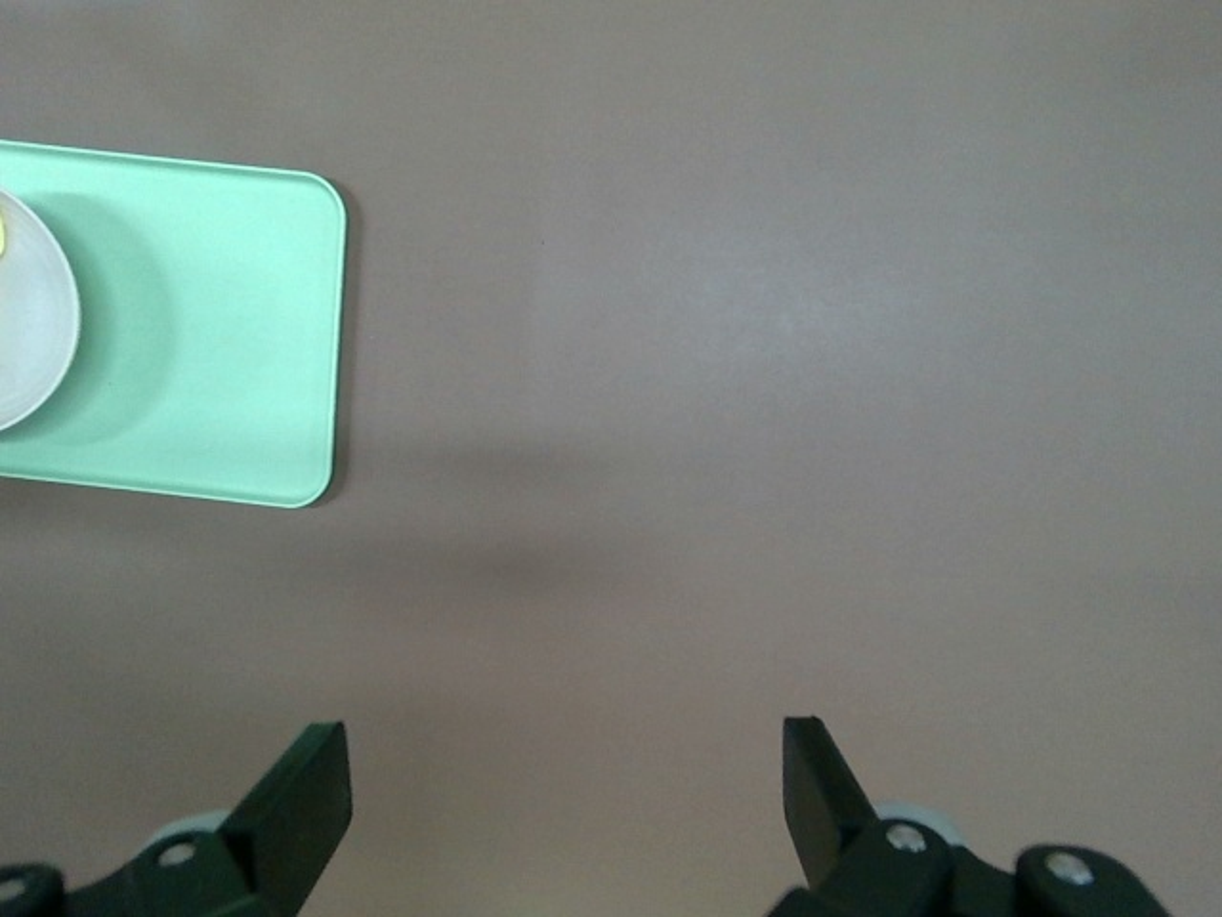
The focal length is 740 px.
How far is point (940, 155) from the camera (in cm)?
55.8
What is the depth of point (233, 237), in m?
0.583
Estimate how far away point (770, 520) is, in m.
0.598
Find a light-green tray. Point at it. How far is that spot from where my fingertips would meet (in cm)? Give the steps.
Where the fingertips would meet: pixel (567, 730), depth: about 16.4 cm
Light-green tray: pixel (197, 392), depth: about 59.9 cm
Forward = object depth - fingertip depth = 59.9 - 16.4 = 43.5 cm
Right of the fingertips: about -33.0 cm
Down from the fingertips: about -11.6 cm
Total distance = sqrt(forward^2 + right^2 + down^2) = sqrt(43.5^2 + (-33.0)^2 + (-11.6)^2) = 55.8 cm
